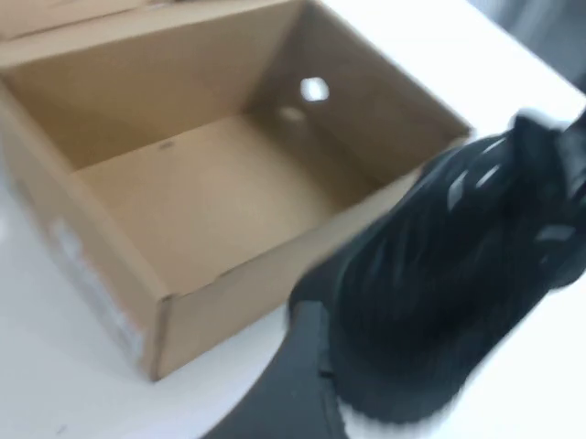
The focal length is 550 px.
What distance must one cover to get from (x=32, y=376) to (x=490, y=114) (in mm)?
605

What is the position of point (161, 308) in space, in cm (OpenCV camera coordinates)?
(-7.2, 4.3, 31.3)

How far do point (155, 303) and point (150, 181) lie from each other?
221 mm

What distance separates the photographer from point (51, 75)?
412 mm

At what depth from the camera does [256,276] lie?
1.194 feet

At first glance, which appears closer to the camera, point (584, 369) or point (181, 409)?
point (181, 409)

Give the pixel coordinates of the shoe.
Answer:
(458,248)

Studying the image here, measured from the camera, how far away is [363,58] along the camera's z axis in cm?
52.7

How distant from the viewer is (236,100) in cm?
58.1

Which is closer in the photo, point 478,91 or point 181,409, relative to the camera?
point 181,409

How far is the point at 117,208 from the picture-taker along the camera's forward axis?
0.483 meters

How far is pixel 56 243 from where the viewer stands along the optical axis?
42.8 cm

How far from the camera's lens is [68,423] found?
37.4 cm

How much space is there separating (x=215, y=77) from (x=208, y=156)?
7.6cm

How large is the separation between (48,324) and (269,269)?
0.174 metres

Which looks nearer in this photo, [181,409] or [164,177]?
[181,409]

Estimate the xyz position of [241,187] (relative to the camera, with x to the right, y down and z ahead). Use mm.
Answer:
(-47, -44, 536)

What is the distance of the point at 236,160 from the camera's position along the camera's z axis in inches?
21.89
